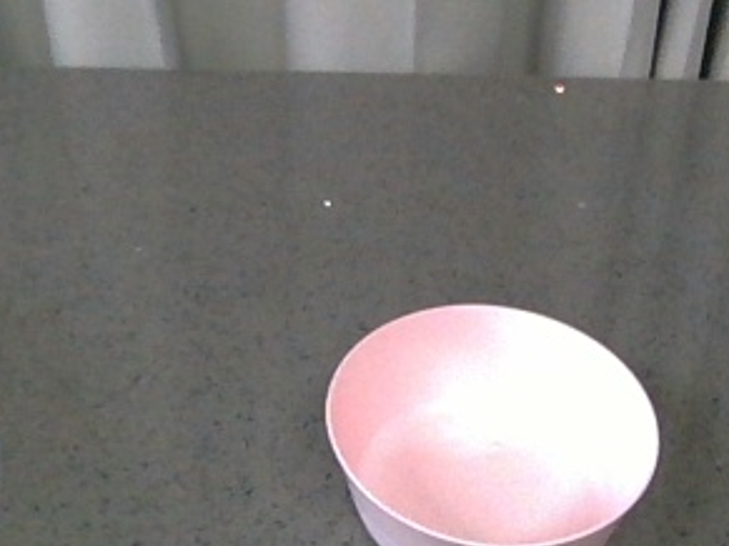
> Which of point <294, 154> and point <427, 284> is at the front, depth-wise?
point <427, 284>
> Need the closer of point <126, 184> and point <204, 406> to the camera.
point <204, 406>
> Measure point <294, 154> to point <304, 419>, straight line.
24.0 cm
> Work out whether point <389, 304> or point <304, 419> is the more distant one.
point <389, 304>
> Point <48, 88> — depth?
70.8 cm
